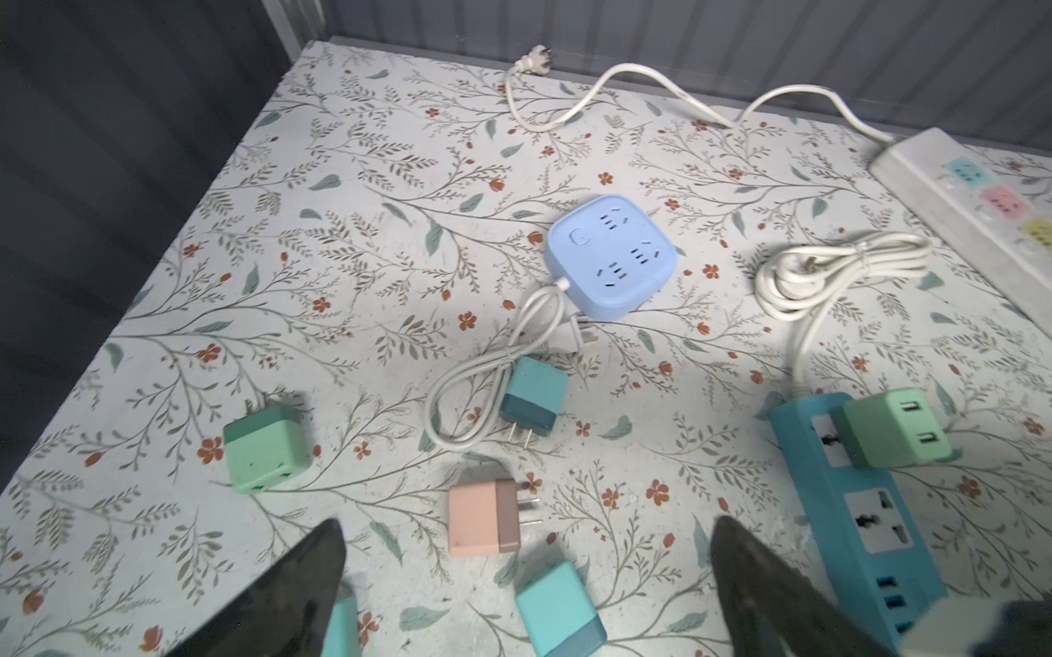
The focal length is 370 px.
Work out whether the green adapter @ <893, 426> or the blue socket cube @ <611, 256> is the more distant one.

blue socket cube

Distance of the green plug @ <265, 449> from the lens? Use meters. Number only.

0.249

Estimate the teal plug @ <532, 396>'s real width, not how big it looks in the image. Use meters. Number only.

0.043

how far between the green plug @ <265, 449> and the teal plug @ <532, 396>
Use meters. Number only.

0.184

